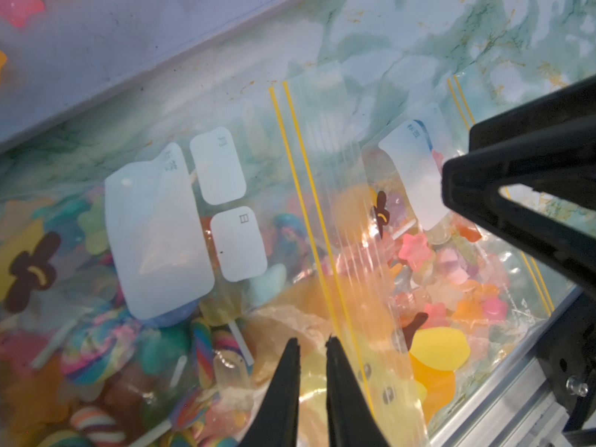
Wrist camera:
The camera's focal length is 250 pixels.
- Work out which of the point at (371, 379) and the point at (130, 194) is closer to the camera.
= point at (130, 194)
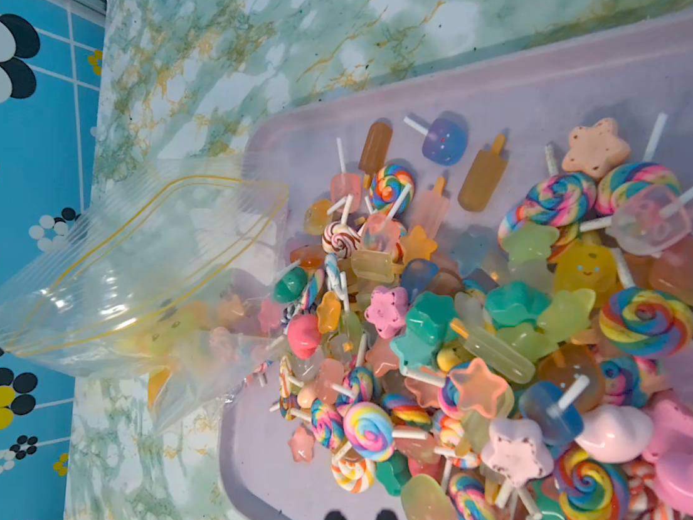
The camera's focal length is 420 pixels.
- Work out which of the point at (310, 189) and the point at (465, 116) is closer to the camera.
= point at (465, 116)
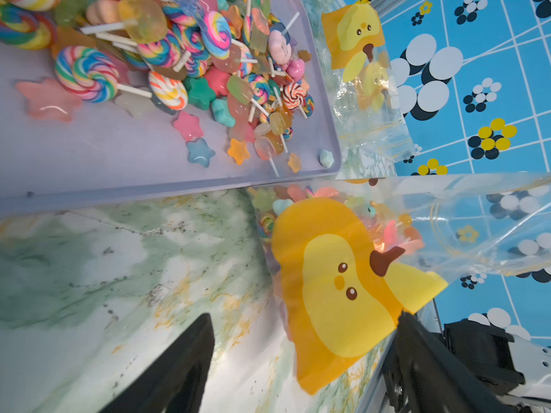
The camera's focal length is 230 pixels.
- Work out which of the point at (117, 201) and the point at (200, 194) is closer to the camera.
= point at (117, 201)
